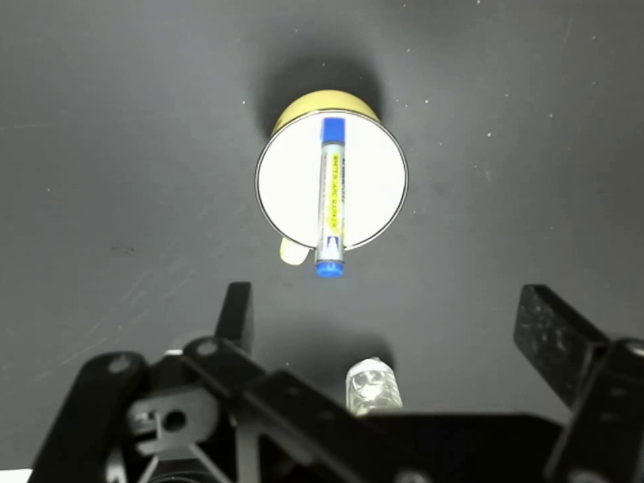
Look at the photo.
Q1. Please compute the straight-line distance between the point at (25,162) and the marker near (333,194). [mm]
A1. 267mm

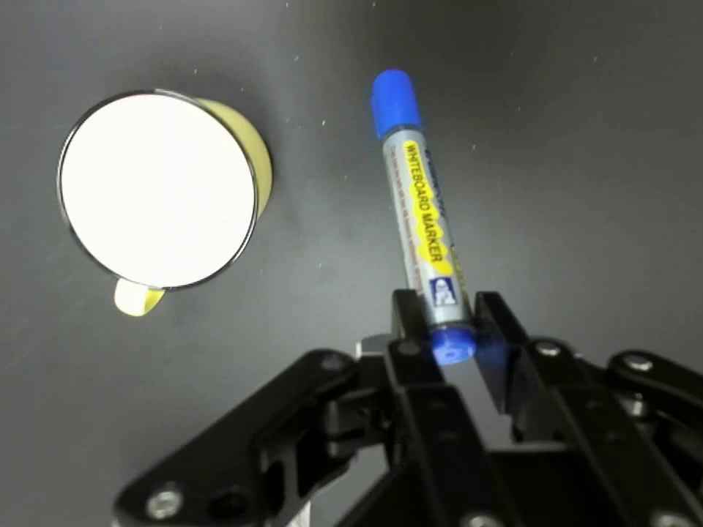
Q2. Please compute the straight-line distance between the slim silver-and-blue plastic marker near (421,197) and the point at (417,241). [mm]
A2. 18mm

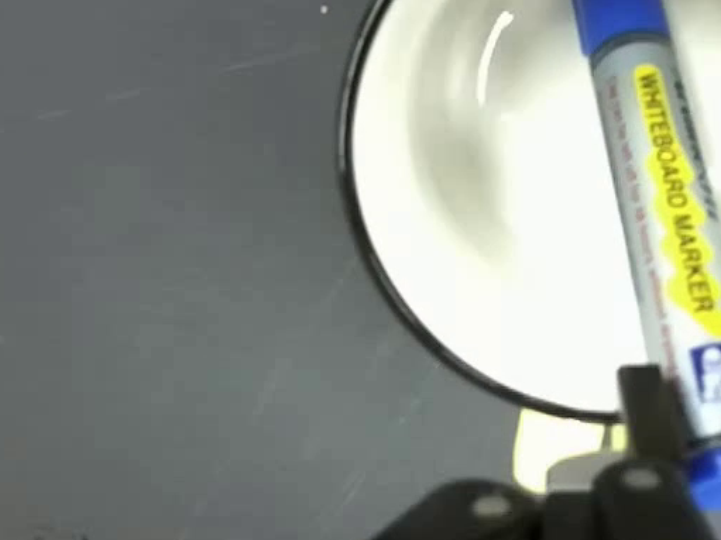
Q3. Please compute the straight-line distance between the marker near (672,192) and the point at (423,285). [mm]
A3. 46mm

